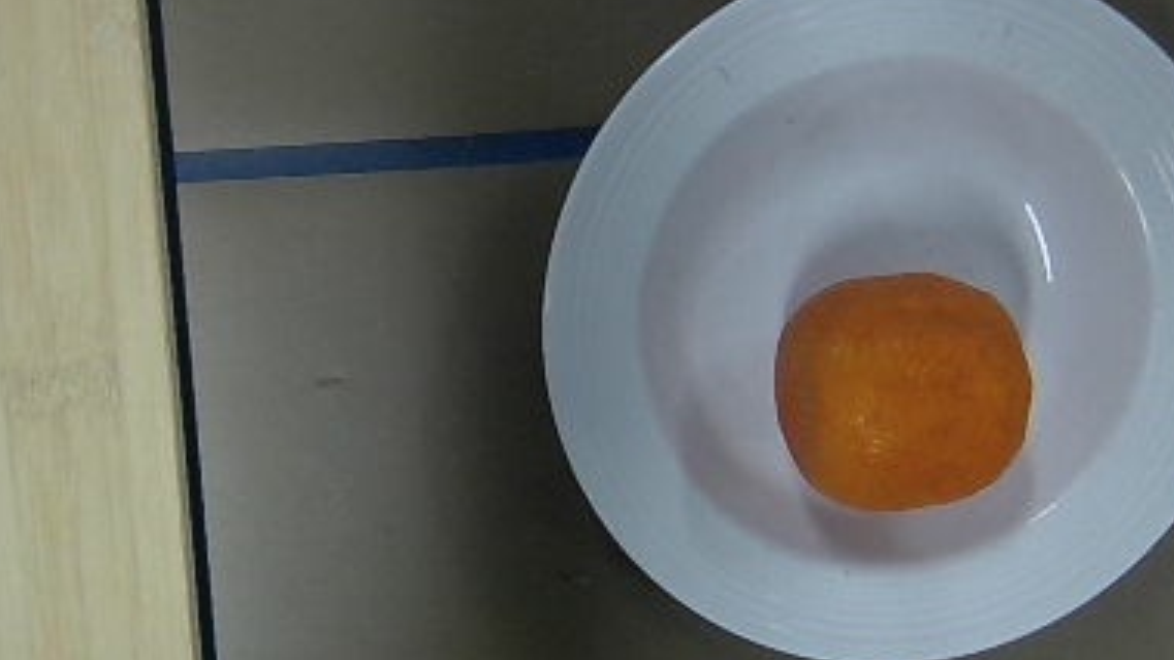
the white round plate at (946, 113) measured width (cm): 22
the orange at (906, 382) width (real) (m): 0.07
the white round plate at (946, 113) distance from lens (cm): 45
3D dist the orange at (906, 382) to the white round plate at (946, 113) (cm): 10
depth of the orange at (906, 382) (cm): 41
